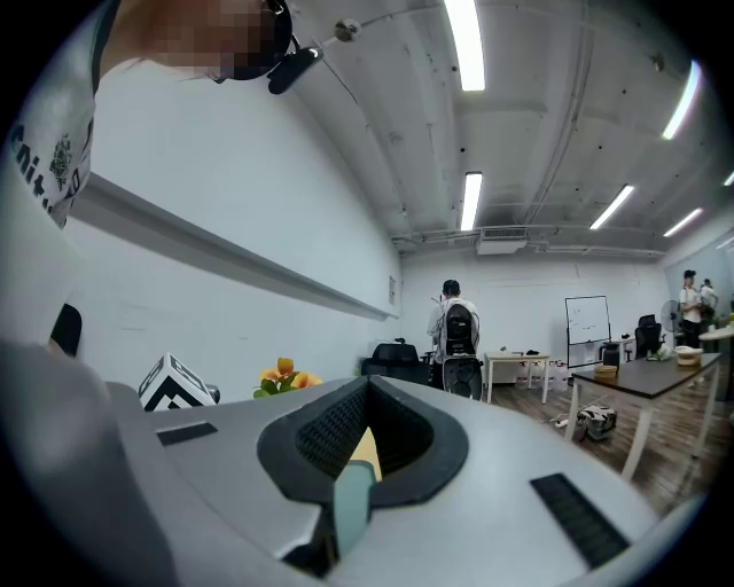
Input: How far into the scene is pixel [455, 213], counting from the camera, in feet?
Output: ~9.0 feet
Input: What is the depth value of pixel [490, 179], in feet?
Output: ~7.0 feet
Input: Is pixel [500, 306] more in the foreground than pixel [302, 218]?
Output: no
